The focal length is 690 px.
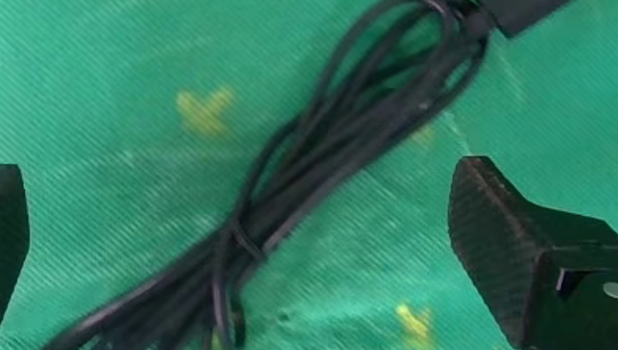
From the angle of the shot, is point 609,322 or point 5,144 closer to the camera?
point 609,322

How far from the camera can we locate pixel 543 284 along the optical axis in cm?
12.1

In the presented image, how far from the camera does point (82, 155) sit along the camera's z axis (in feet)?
0.574

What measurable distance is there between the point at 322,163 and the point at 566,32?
78 millimetres

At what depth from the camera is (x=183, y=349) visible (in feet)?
0.608

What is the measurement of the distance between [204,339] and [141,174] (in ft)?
0.158

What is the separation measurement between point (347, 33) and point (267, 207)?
51mm

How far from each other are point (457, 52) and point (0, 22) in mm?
120

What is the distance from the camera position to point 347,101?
0.187 meters

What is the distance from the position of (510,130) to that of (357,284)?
60 mm

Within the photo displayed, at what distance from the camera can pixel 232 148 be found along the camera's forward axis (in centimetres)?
18.4

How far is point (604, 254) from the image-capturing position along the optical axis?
0.395 feet

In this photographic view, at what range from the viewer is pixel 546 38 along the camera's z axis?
0.659 feet

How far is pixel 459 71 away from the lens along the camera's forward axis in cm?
19.5

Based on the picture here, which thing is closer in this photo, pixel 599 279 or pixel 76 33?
pixel 599 279

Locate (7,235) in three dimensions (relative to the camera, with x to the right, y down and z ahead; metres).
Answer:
(-0.057, 0.012, 0.124)

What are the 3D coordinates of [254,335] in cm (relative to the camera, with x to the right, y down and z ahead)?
(-1.6, 4.4, 19.3)

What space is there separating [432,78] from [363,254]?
52 millimetres

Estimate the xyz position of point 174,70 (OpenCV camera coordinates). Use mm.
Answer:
(-36, -28, 177)

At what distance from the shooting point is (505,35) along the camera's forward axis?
191 mm
